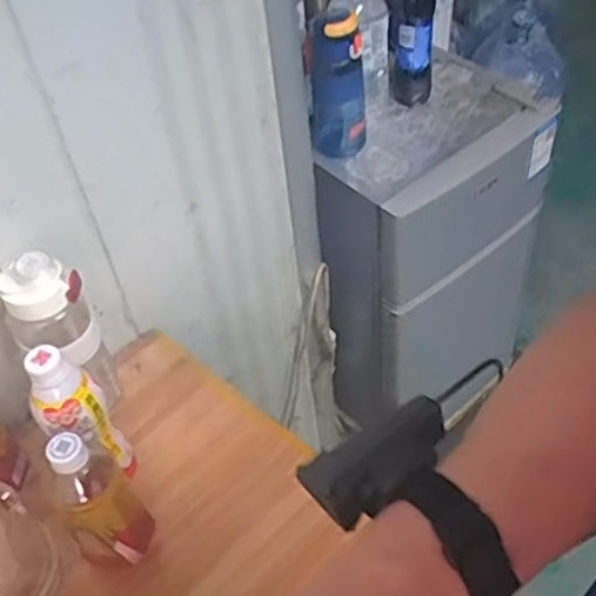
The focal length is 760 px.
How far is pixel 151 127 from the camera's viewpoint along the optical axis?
0.802 metres

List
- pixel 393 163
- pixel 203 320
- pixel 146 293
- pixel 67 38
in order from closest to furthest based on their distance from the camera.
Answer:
pixel 67 38 → pixel 146 293 → pixel 203 320 → pixel 393 163

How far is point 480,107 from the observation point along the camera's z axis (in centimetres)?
125.6

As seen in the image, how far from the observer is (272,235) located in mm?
1060

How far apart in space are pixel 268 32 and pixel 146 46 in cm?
15.8

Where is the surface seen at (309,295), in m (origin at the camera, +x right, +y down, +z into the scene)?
(0.018, -0.003, 1.168)

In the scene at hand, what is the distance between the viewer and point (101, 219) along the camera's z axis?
827 mm

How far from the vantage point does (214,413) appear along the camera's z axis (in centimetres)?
89.7

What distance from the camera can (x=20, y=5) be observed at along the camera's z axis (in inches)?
25.49

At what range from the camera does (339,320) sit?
4.567ft

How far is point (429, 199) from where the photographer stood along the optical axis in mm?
1130

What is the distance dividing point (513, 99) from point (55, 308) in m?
0.826

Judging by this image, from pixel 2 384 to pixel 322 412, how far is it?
655 millimetres

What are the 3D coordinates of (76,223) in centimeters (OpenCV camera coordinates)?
(-23.2, -7.8, 81.0)

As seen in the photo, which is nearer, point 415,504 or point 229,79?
point 415,504

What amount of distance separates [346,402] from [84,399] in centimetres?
91.6

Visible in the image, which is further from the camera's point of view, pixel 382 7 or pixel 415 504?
pixel 382 7

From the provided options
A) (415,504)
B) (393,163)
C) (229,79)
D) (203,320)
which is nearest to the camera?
(415,504)

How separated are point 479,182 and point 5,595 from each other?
833mm

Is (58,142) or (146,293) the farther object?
(146,293)

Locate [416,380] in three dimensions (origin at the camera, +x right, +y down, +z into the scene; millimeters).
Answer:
(244, 169, 1548)

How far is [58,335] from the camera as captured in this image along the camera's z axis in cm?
80.4

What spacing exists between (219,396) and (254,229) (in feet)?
0.800
